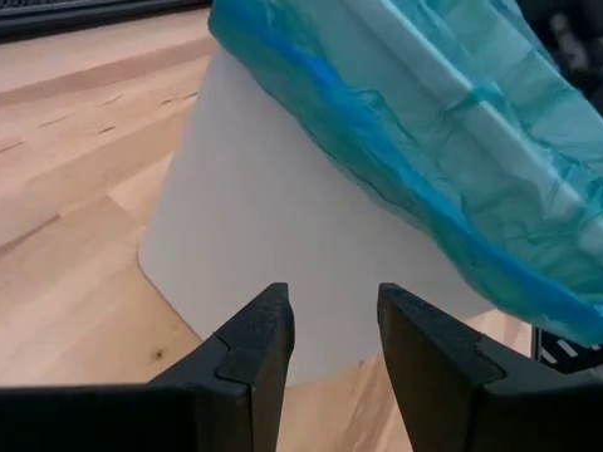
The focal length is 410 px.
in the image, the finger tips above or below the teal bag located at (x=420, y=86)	below
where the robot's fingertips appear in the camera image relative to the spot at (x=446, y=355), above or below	above
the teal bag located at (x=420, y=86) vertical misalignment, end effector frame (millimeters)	up by 54
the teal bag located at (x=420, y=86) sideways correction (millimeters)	right by 31
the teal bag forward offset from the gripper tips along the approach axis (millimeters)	52
